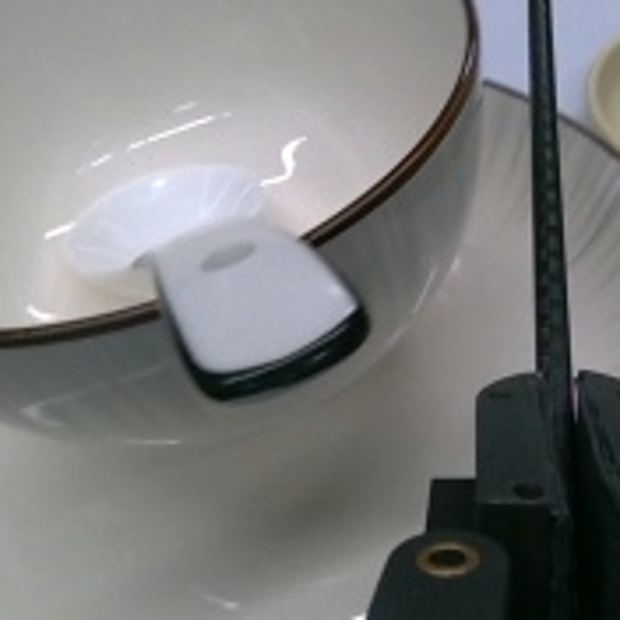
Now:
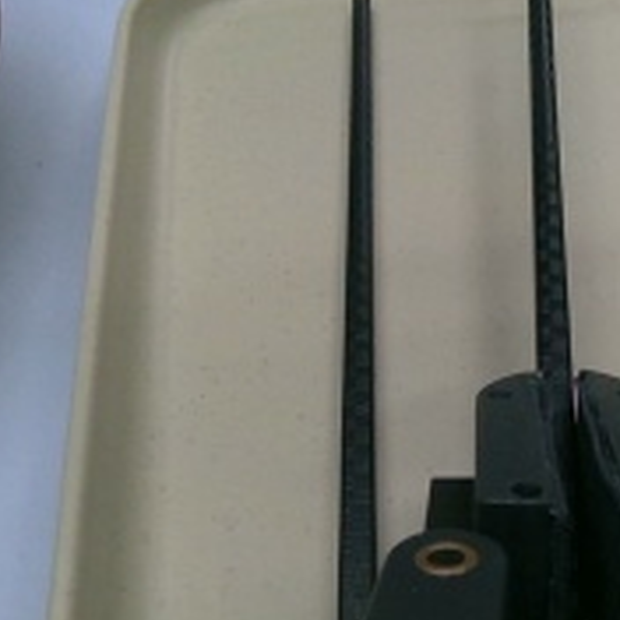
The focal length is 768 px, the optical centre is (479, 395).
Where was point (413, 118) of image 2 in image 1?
out of view
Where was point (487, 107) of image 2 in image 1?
out of view
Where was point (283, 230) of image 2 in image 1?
out of view
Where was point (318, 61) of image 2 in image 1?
out of view
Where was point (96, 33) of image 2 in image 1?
hidden
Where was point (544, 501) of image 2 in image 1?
on the gripper
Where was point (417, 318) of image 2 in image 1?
out of view
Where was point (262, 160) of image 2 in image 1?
out of view
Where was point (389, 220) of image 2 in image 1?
out of view
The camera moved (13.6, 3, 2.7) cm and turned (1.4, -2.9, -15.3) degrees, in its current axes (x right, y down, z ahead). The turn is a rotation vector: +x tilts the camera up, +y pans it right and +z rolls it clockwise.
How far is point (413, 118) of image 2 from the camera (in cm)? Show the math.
In image 1: out of view, so can't triangulate
Depth ~ 16.8 cm
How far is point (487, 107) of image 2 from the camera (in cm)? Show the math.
In image 1: out of view, so can't triangulate
Depth ~ 17.1 cm
